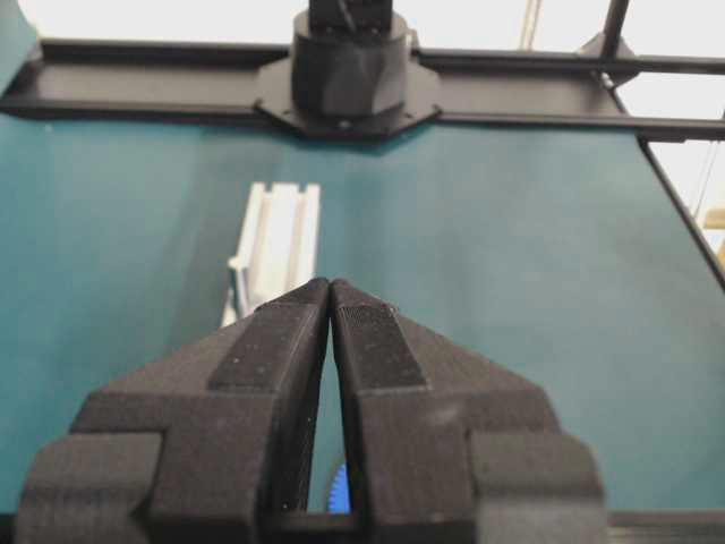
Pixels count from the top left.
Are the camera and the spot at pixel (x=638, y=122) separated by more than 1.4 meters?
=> no
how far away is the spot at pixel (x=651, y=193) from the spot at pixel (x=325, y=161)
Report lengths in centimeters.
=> Straight line: 30.8 centimeters.
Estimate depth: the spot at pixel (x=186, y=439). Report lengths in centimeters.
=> Around 8.6 centimeters.
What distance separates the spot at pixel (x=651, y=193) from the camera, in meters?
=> Around 0.670 meters.
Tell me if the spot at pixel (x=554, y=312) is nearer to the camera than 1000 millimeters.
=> yes
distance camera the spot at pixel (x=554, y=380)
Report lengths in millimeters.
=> Somewhere near 481 millimeters.
